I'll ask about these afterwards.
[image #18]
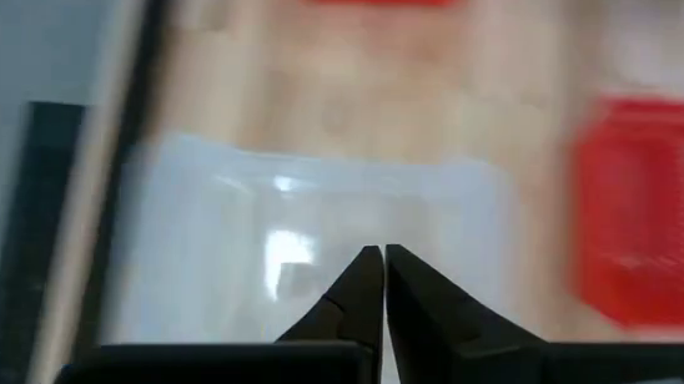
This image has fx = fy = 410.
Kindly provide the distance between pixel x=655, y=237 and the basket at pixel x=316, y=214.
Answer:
264 mm
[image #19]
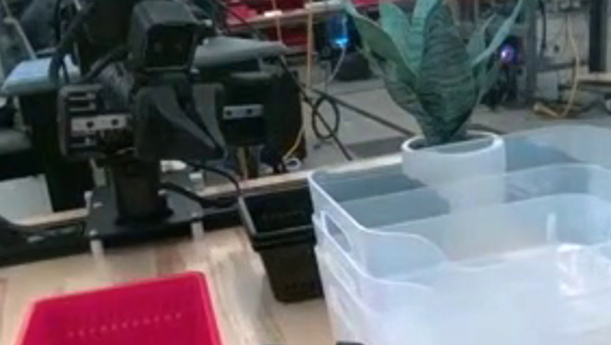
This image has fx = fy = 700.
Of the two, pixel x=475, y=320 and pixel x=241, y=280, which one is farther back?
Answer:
pixel x=241, y=280
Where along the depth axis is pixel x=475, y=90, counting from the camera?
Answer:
723 mm
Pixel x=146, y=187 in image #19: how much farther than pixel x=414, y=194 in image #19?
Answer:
268 mm
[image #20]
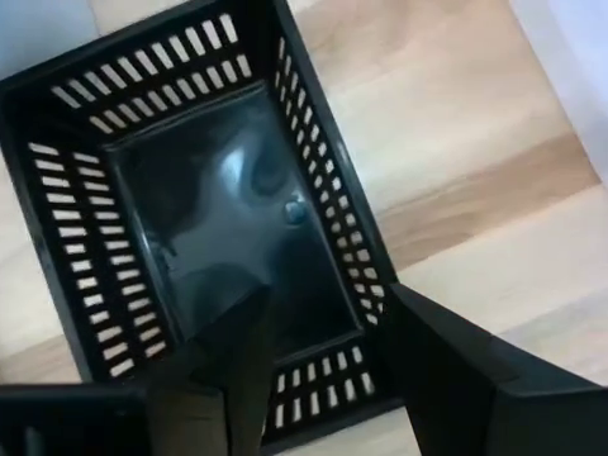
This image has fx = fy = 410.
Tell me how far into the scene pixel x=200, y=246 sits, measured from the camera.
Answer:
196 mm
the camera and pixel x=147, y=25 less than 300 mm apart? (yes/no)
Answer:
yes
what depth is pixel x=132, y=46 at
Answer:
149 mm
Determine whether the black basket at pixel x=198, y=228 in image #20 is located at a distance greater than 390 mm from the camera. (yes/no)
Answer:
no
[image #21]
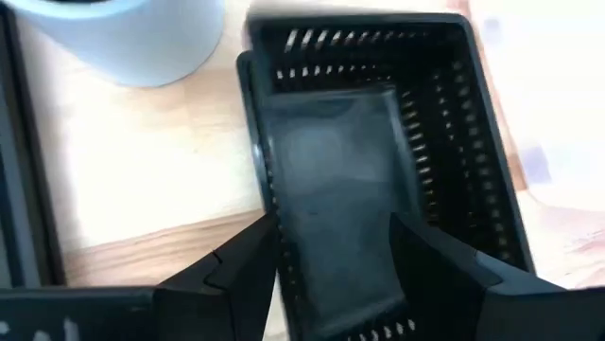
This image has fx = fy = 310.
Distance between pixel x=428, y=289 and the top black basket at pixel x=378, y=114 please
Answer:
146 mm
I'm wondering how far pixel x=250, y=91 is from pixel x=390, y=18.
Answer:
74 mm
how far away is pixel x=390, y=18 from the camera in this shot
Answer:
143 mm
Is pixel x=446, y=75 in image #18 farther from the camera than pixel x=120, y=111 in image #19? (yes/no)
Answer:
no
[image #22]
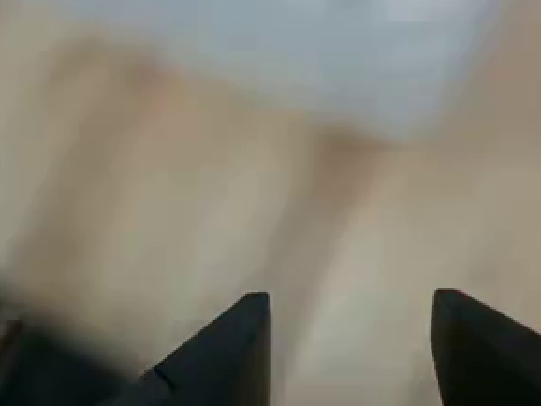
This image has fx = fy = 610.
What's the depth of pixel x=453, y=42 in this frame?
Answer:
245 mm
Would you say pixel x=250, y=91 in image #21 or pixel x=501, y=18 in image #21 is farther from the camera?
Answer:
pixel x=501, y=18 in image #21
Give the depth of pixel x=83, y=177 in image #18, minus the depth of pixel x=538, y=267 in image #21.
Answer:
81 mm
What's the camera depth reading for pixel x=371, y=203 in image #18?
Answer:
314 mm
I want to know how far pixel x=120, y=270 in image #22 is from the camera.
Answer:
254 mm
